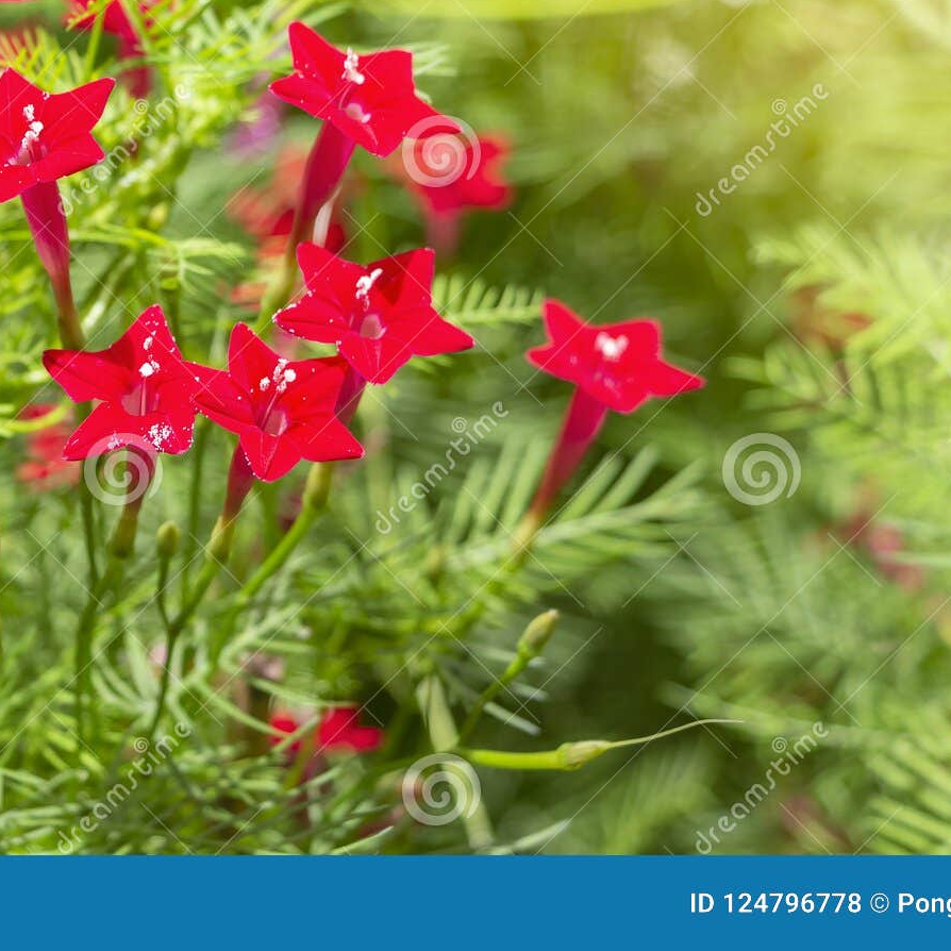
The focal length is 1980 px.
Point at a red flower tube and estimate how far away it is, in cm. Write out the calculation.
Pixel: (347, 119)
Edges: (279, 303), (367, 54)
Size in pixels = √((367 - 279)² + (303 - 54)²) = 264 px
Physical size ≈ 2.7 cm
Depth = focal length × physical size / size in pixels = 1980 × 2.7 / 264 = 20.2 cm
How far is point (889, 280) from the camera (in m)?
0.262
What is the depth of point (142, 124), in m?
0.222
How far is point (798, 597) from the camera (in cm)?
28.6
